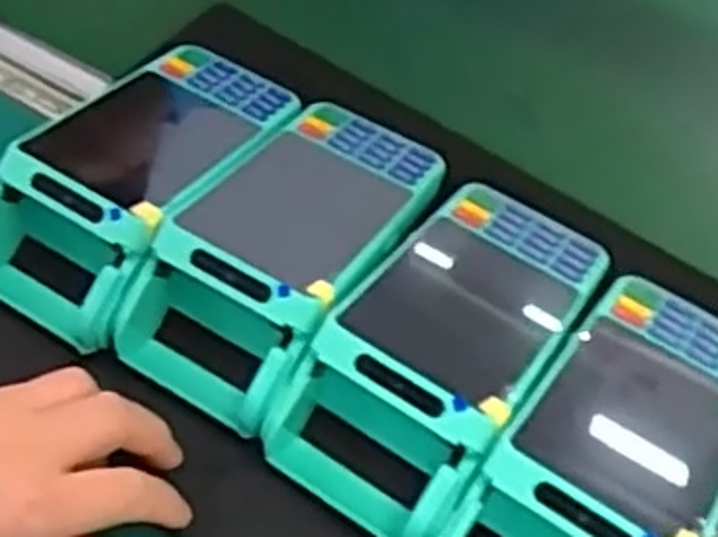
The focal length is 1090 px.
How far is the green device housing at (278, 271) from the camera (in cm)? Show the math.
Edge pixels: (367, 117), (164, 387)
Physical size ≈ 14.4 cm
Size in the image = √((367 - 164)² + (387 - 117)²) = 338 px
Distance = focal length × physical size / size in the image = 1090 × 14.4 / 338 = 46.4 cm
